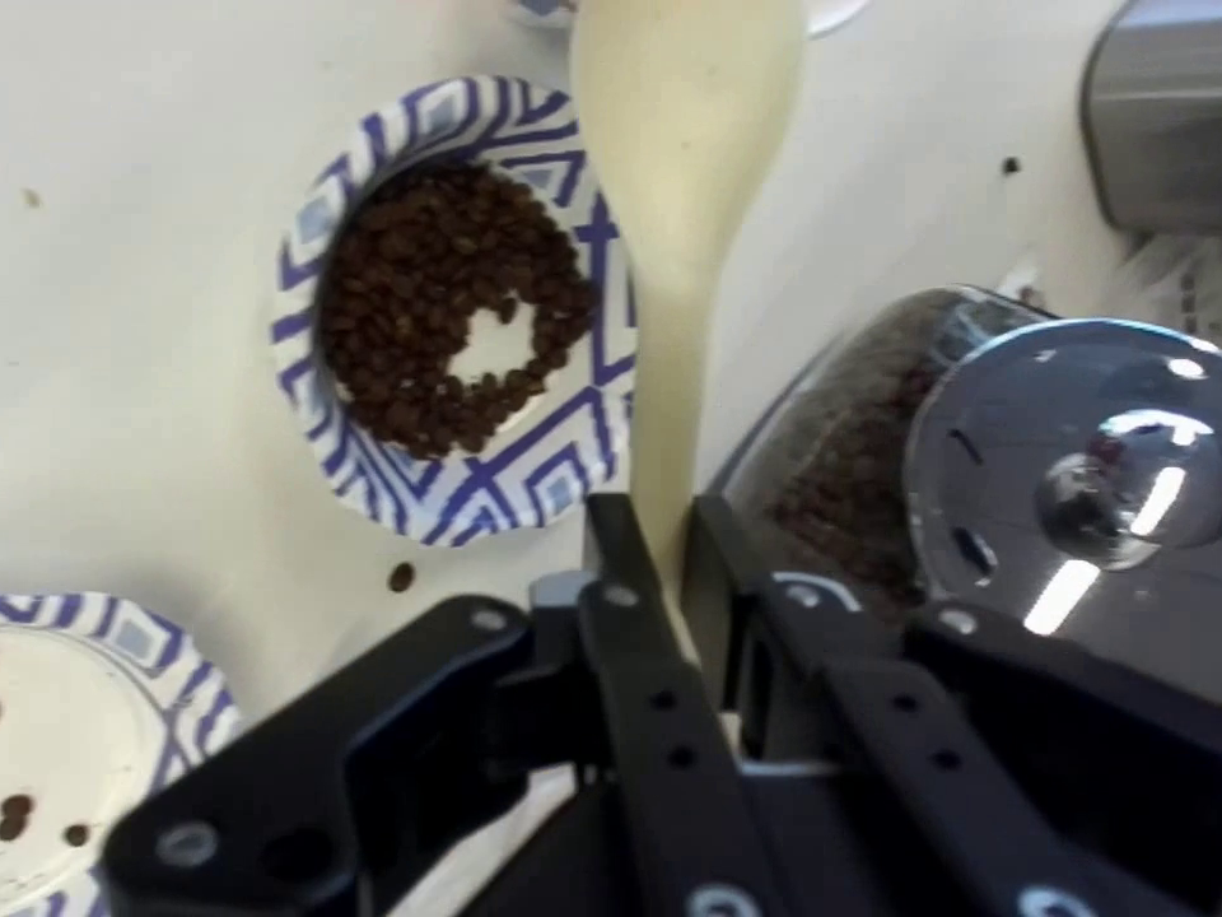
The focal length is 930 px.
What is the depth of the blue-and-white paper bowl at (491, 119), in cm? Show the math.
Real span ≈ 14.2 cm
Edges: (400, 99), (501, 531)
Span in pixels = sqrt((501 - 400)^2 + (531 - 99)^2) = 444 px
Depth = focal length * real span / span in pixels = 930 * 14.2 / 444 = 29.7 cm
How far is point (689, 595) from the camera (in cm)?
16.3
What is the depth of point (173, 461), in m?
0.297
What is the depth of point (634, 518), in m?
0.157
